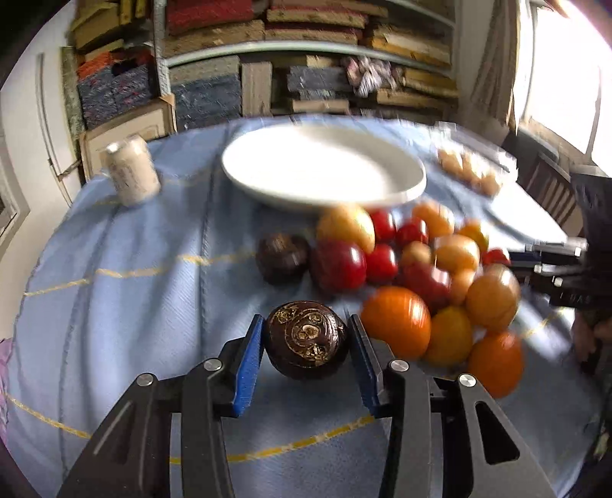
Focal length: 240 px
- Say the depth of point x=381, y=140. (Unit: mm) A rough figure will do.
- About 330 millimetres from the camera.
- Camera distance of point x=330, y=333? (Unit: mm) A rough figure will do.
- Maybe 104 millimetres.
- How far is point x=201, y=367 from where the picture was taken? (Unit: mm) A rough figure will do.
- About 72 millimetres.
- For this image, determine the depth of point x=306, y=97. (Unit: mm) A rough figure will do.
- Looks like 1117 millimetres.
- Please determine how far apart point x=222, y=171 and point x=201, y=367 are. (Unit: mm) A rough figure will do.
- About 290 millimetres.
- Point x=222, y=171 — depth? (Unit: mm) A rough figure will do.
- The depth is 298 millimetres.
